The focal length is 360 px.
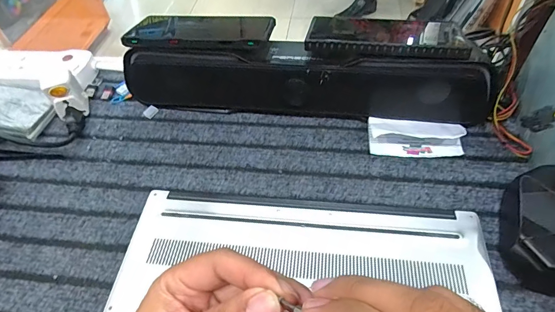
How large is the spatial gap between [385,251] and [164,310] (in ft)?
0.651

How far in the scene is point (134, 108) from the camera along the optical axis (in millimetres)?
483

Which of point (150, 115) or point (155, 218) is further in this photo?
point (150, 115)

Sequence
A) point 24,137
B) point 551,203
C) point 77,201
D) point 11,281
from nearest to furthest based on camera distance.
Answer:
1. point 551,203
2. point 11,281
3. point 77,201
4. point 24,137

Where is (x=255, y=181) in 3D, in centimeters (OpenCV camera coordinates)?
(-2.4, 2.8, 39.7)

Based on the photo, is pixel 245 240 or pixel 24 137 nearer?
pixel 245 240

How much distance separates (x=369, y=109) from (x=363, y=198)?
0.117 m

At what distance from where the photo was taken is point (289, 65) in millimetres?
402

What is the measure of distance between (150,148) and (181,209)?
11.3cm

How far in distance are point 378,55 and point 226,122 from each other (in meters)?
0.196

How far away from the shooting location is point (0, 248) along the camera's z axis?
0.364m

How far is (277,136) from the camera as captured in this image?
436 millimetres

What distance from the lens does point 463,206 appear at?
0.360m

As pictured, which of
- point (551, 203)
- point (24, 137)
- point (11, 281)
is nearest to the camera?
point (551, 203)

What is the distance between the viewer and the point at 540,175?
32.5cm

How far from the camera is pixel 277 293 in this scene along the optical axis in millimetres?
166

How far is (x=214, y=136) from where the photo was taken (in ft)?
1.455

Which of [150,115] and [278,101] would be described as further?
[150,115]

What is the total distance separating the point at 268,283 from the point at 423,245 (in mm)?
197

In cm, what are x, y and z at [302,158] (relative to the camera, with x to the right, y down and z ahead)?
(2.8, 0.3, 41.2)

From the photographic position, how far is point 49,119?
47.1cm

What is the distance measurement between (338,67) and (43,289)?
0.362m

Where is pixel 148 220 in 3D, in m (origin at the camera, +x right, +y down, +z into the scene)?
(-0.127, 0.063, 0.356)
